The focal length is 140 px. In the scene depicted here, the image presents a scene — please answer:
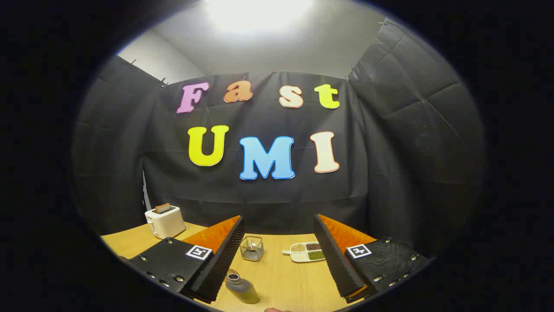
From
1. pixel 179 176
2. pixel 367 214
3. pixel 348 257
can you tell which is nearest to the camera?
pixel 348 257

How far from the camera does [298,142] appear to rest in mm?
859

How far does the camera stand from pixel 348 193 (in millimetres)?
767

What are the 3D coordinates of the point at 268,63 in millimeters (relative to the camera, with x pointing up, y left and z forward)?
(1158, 119, 1114)

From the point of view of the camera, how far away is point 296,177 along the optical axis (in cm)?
82.4

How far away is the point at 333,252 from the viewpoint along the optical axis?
0.08 m

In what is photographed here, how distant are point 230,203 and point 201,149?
1.493 feet

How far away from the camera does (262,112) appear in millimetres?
892

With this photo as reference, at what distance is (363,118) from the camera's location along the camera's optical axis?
31.99 inches

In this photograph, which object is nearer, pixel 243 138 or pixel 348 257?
pixel 348 257

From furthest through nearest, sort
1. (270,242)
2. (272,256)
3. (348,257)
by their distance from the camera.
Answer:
(270,242)
(272,256)
(348,257)

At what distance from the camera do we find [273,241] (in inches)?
22.87

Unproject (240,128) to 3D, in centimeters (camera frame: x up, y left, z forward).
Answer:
(24.3, 25.7, 87.2)

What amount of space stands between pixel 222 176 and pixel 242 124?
1.320ft

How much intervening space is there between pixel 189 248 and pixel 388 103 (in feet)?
3.03

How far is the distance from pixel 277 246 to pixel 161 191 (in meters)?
0.97

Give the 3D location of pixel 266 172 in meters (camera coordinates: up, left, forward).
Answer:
(-0.071, 0.084, 0.829)

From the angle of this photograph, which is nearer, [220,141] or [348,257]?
[348,257]

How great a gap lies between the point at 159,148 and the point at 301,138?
1.12 metres

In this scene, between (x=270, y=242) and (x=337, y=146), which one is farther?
(x=337, y=146)

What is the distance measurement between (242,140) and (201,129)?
13.15 inches

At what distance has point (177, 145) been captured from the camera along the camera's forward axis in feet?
2.78

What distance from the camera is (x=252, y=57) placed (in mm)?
1118
